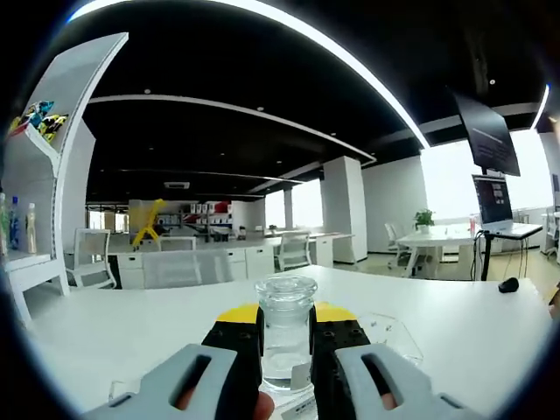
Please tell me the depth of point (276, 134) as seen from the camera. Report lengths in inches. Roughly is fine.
roughly 131 in

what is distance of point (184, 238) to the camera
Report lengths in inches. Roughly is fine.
roughly 67 in

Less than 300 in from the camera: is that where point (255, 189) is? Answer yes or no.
yes

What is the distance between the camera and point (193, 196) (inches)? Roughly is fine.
roughly 219 in

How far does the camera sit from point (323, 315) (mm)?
roughly 84 mm

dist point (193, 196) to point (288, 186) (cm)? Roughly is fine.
roughly 313 cm

